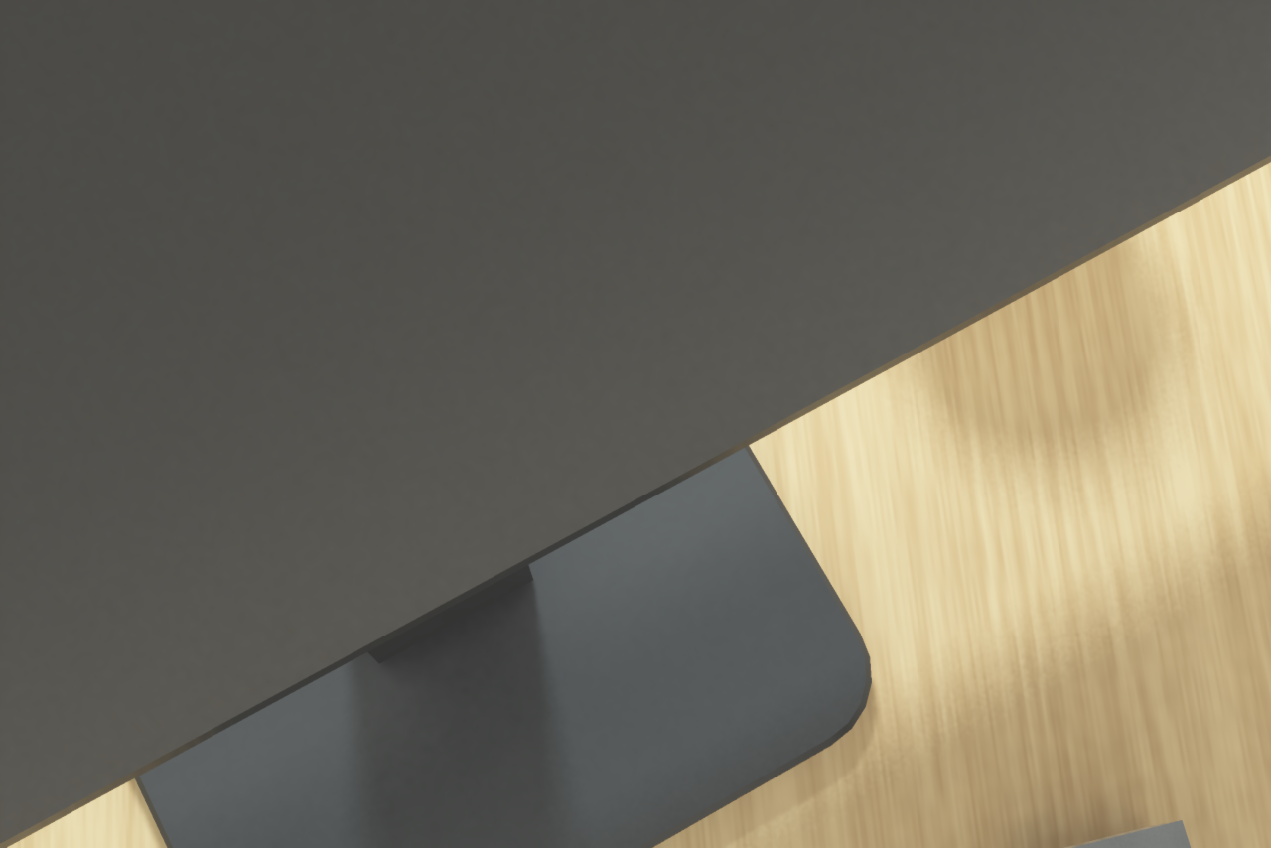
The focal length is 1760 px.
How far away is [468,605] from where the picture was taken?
0.544 m

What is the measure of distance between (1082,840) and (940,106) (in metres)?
0.306

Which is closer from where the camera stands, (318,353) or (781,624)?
(318,353)

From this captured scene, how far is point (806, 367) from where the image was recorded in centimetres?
44.9

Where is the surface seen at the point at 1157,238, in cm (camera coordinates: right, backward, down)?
(17.8, -60.2, -6.3)

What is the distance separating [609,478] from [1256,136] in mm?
201

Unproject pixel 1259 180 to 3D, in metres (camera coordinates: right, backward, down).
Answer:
(0.215, -0.608, -0.084)

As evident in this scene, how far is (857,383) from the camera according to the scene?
50.0 cm

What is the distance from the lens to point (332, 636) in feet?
1.456

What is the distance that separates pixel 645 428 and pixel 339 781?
0.191 m

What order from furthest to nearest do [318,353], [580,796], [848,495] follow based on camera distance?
[848,495]
[580,796]
[318,353]

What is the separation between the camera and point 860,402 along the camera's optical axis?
0.587 meters

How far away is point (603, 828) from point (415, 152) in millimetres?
350

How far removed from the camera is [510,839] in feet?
1.768

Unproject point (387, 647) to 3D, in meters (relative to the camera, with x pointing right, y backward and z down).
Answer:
(-0.076, -0.539, 0.068)

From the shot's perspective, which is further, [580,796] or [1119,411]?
[1119,411]

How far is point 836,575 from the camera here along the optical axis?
0.571 metres

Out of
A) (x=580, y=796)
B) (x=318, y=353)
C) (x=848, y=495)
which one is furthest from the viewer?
(x=848, y=495)

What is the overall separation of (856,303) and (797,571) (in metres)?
0.163

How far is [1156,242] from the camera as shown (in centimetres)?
60.2

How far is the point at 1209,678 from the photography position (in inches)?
22.10

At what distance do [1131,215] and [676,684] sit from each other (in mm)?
197
